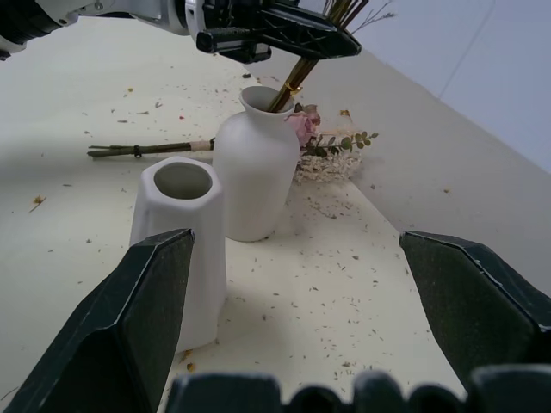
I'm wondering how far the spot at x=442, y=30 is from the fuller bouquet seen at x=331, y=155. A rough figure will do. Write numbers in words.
Four hundred seventy-six millimetres

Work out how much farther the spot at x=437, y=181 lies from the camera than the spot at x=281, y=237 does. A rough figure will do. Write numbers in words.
One hundred thirty-five millimetres

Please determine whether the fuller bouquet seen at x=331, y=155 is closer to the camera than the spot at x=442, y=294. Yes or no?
No

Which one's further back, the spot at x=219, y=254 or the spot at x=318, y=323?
The spot at x=318, y=323

